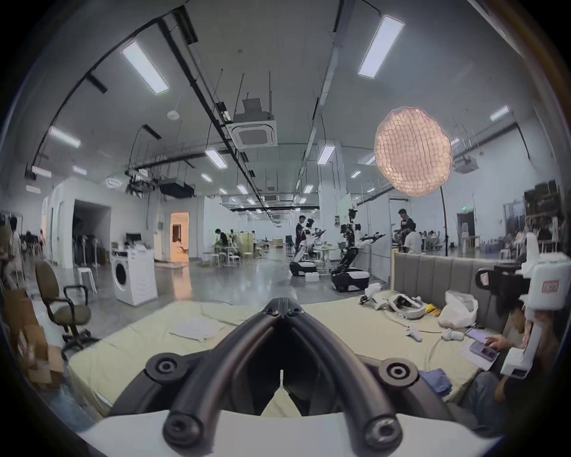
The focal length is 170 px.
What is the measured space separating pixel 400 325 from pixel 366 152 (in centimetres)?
841.0

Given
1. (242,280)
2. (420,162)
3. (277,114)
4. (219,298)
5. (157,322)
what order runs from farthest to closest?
(277,114), (242,280), (219,298), (420,162), (157,322)

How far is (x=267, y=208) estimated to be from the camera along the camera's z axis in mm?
7942

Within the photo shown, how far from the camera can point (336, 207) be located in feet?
21.002

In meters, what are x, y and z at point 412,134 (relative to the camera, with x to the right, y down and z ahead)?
(1.105, -0.824, 1.047)

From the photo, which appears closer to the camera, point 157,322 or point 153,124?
point 157,322

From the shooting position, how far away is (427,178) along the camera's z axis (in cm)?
111.9

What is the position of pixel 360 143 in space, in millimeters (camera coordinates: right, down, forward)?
(3299, -3814, 6398)

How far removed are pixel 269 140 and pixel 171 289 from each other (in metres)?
3.889

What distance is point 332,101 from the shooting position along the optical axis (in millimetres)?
4173

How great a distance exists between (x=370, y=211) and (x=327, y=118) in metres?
3.861

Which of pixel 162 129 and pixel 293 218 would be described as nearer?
pixel 162 129

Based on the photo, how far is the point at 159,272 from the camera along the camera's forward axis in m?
4.197

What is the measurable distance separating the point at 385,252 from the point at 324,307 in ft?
7.947

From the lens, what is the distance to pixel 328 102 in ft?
13.985

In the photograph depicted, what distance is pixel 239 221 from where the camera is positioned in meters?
7.684

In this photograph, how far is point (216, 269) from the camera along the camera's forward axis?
535.9 centimetres

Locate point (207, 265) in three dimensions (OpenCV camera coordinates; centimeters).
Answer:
(-302.3, 138.5, 593.6)

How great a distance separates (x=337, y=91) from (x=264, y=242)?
21.296 feet

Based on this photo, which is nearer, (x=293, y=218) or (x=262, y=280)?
(x=262, y=280)

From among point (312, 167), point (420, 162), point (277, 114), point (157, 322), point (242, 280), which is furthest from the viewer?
point (312, 167)

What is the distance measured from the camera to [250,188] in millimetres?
8198

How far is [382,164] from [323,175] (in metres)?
5.405
